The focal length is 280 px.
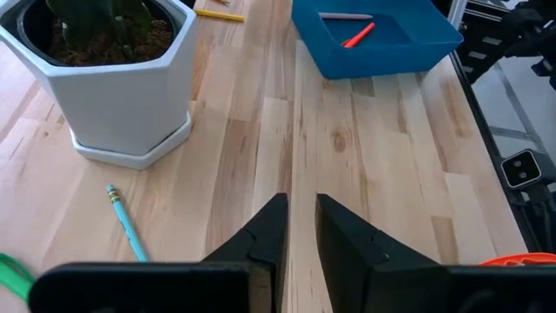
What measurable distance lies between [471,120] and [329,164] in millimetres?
291

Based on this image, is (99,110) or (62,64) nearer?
(62,64)

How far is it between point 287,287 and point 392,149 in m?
0.24

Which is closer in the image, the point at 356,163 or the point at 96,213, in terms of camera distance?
the point at 96,213

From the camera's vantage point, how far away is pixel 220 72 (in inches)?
16.00

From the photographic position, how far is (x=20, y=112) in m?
0.31

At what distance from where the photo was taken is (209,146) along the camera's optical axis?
13.44 inches

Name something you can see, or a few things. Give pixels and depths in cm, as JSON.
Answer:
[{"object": "teal pencil", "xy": [129, 232], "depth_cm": 26.7}]

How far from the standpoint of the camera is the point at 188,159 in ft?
1.07

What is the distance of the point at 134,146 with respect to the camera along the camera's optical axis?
0.918 feet

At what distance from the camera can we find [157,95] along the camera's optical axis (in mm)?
231

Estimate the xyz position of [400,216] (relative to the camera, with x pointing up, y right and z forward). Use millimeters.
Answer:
(-71, 151, 350)

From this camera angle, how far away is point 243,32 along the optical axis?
18.25 inches

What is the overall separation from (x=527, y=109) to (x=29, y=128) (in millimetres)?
2752

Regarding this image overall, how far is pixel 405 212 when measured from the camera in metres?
0.35

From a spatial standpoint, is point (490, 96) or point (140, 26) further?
point (490, 96)

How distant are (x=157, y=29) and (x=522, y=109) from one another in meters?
2.61

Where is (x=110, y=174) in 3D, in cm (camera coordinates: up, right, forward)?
(-1.6, -18.0, 29.8)
